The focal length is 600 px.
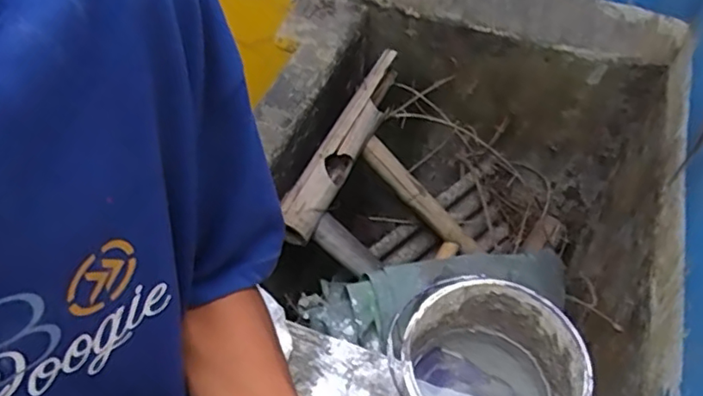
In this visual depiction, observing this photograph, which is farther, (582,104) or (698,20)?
(582,104)

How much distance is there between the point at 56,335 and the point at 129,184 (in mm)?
78

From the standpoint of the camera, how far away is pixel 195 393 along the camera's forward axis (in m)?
0.398

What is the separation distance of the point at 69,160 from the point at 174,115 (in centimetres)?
5.5

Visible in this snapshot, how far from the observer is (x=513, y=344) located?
0.735 meters

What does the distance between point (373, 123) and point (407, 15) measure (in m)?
0.276

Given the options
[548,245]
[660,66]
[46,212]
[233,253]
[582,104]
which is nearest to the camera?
[46,212]

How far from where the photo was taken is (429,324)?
2.285 feet

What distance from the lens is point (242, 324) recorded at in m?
0.413

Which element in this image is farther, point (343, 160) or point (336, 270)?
point (336, 270)

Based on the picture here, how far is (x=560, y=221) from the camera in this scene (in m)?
1.660

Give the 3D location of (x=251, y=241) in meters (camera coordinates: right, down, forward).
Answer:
(-0.071, 0.031, 0.422)

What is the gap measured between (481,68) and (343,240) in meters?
0.509

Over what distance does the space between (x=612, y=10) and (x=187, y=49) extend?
1.094 meters

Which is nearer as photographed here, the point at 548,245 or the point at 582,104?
the point at 582,104

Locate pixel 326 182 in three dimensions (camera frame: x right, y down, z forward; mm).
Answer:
(-49, -31, 1150)

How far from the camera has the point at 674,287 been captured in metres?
0.806

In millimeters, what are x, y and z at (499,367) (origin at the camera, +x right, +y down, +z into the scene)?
(188, 215, 757)

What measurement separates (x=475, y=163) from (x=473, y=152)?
0.037 m

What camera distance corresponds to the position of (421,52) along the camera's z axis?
136.7 centimetres

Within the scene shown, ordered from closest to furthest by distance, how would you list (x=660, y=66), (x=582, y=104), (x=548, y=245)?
(x=660, y=66) < (x=582, y=104) < (x=548, y=245)

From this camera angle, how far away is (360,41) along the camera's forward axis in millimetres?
1322

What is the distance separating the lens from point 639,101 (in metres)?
1.281
